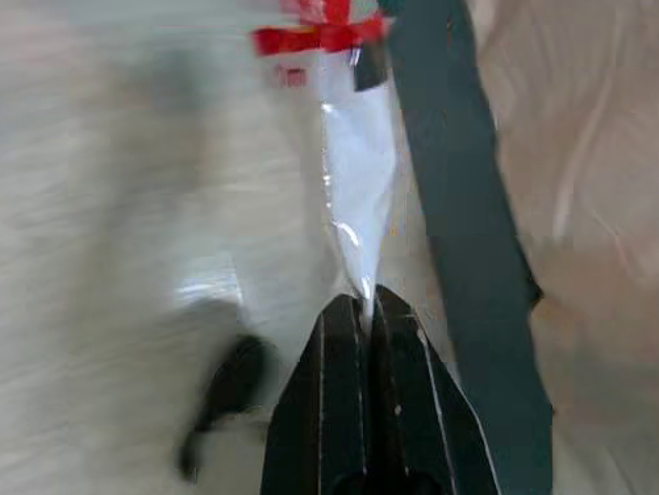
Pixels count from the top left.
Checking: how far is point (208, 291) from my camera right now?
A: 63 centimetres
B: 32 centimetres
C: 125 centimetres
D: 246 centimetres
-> A
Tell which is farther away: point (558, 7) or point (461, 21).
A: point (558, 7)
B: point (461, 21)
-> B
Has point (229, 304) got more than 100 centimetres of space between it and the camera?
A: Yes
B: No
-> B
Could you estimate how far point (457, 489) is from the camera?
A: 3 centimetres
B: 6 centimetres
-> B
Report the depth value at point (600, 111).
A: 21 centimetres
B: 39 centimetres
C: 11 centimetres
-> B
